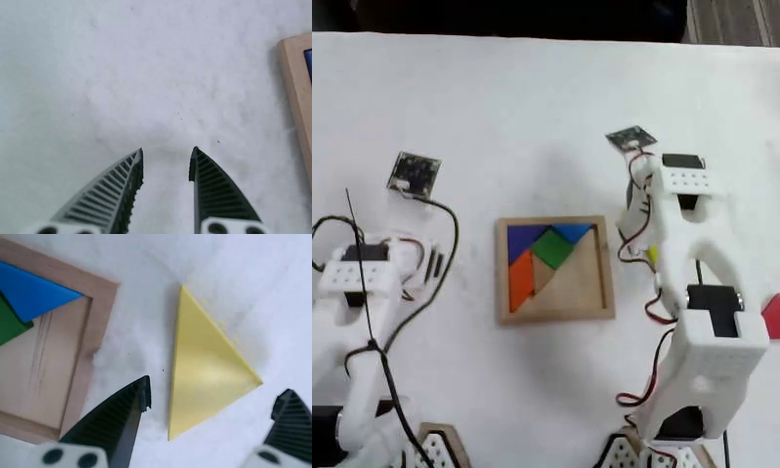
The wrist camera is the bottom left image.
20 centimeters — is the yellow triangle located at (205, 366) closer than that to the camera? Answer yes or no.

yes

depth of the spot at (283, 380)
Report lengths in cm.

12.6 centimeters

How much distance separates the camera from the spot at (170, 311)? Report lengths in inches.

4.3 inches

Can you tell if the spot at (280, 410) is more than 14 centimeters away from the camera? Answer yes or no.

no

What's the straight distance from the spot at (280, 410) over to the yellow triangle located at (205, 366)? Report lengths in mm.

40 millimeters

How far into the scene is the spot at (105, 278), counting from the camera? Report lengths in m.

0.104 meters

